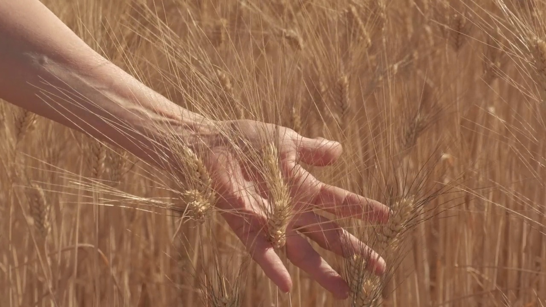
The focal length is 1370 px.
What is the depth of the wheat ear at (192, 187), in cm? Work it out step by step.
Edges: (182, 144), (201, 221)
Actual span ≈ 6.3 cm
Span in the image = √((201 − 182)² + (221 − 144)²) = 79 px
Depth = focal length × actual span ÷ span in the image = 1370 × 6.3 ÷ 79 = 109.3 cm
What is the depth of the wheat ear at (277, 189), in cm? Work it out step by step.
Edges: (273, 143), (281, 247)
Actual span ≈ 8.3 cm
Span in the image = √((281 − 273)² + (247 − 143)²) = 104 px
Depth = focal length × actual span ÷ span in the image = 1370 × 8.3 ÷ 104 = 109.3 cm
